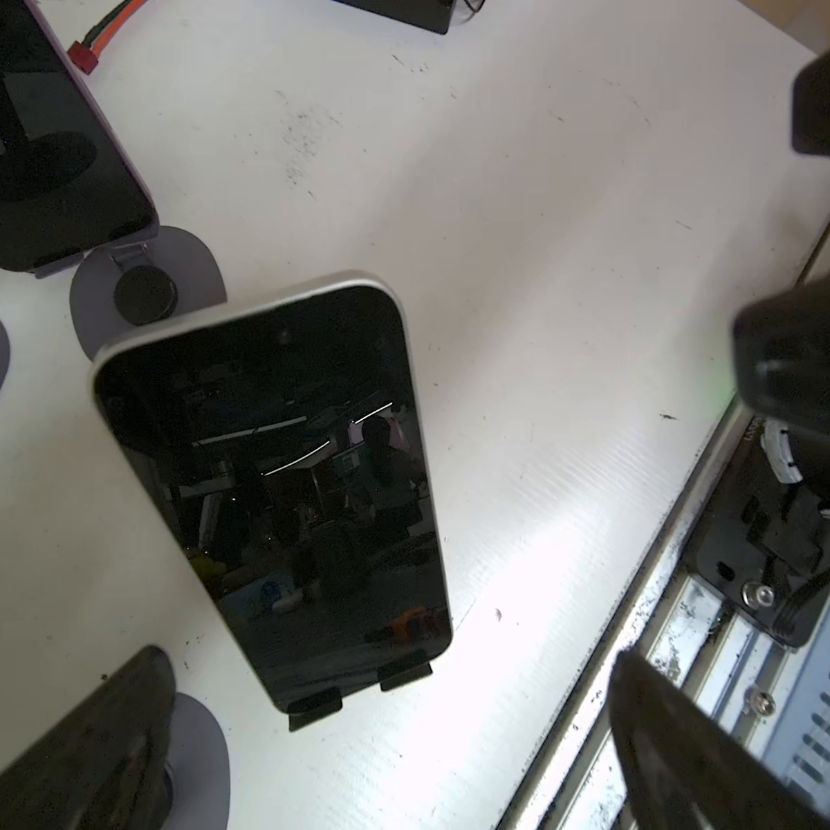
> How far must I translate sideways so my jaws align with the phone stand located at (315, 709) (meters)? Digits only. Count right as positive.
-0.029
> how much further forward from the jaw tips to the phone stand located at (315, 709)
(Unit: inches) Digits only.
1.8
